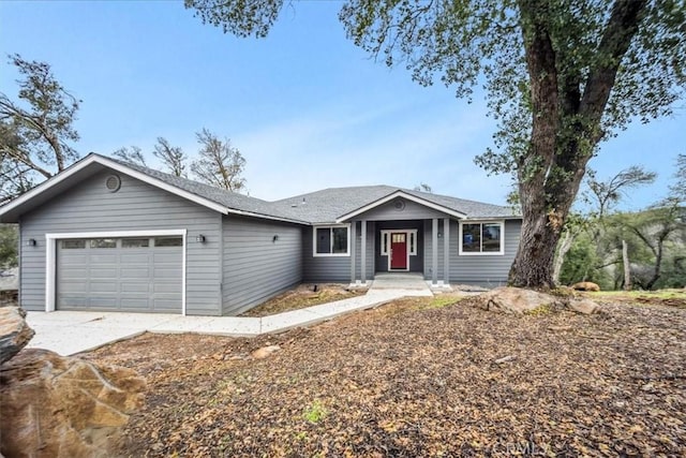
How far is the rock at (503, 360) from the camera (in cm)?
335.9
